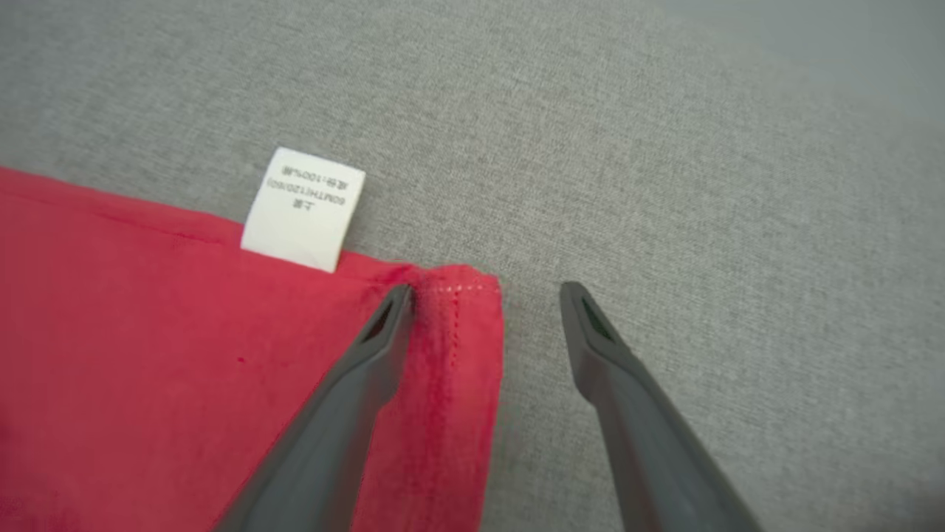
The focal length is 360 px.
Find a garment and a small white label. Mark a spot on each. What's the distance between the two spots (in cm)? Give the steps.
Garment: at (175, 335), depth ≈ 9.8 cm
Small white label: at (310, 189), depth ≈ 10.7 cm
Gap in the image plane ≈ 5.4 cm
Depth gap = 10.7 − 9.8 = 0.9 cm
Total distance = √(gap in the image plane² + depth gap²) = √(5.4² + 0.9²) = 5.5 cm
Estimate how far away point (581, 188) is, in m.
0.132
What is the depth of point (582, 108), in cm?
14.6
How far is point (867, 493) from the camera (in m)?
0.111
